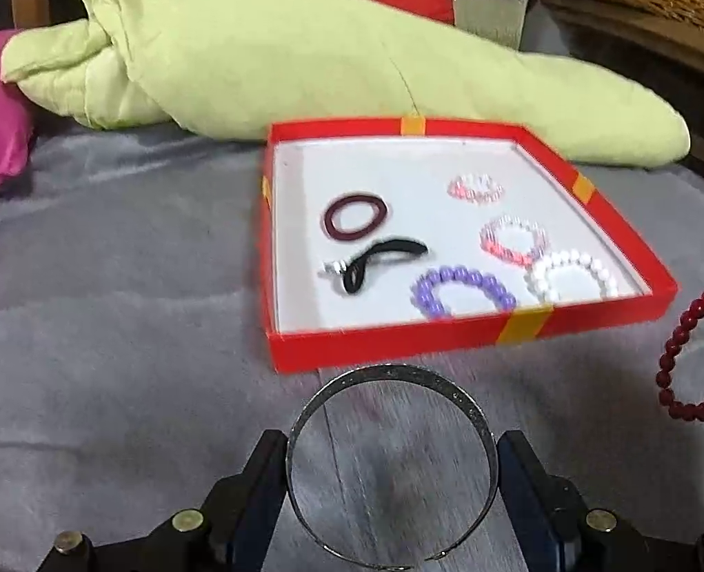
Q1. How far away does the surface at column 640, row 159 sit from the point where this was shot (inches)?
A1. 18 inches

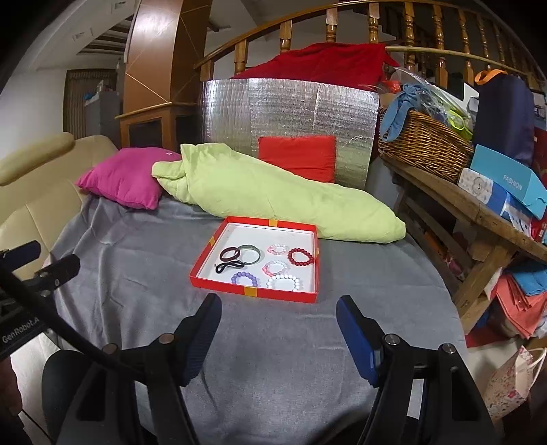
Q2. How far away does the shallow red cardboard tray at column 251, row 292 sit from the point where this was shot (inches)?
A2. 16 inches

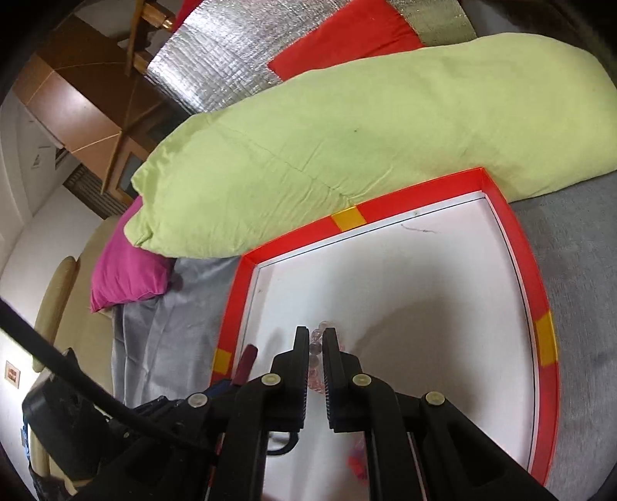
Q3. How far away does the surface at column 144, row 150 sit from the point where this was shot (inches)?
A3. 23 inches

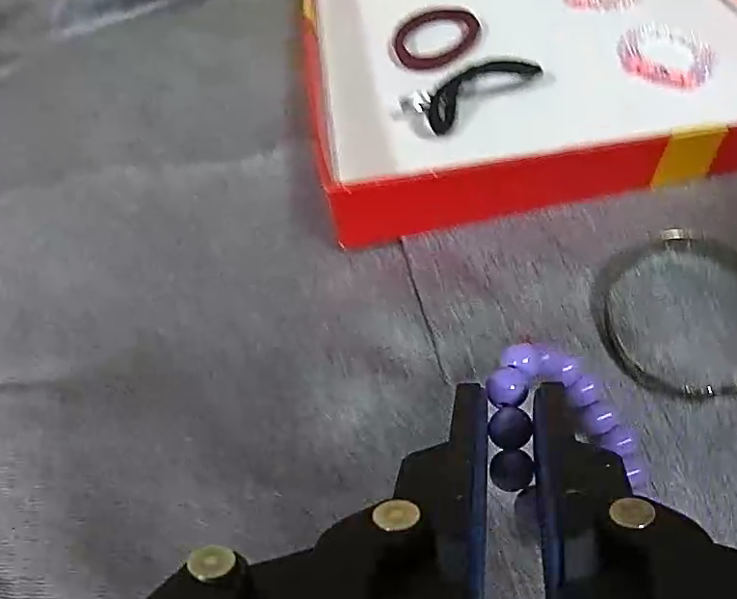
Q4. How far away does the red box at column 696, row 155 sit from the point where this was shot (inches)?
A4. 8 inches

